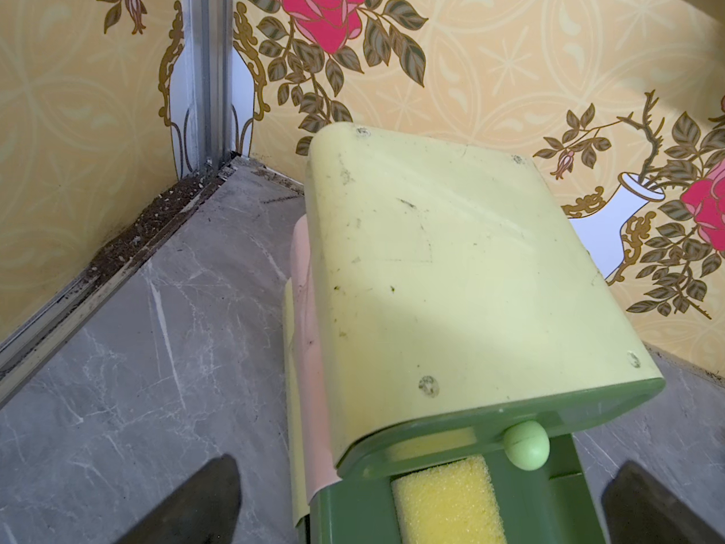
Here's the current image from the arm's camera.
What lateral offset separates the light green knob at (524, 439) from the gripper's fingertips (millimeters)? right 57mm
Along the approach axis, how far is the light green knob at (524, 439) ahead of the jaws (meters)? 0.077m
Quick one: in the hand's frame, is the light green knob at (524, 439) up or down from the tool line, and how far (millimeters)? down 78mm
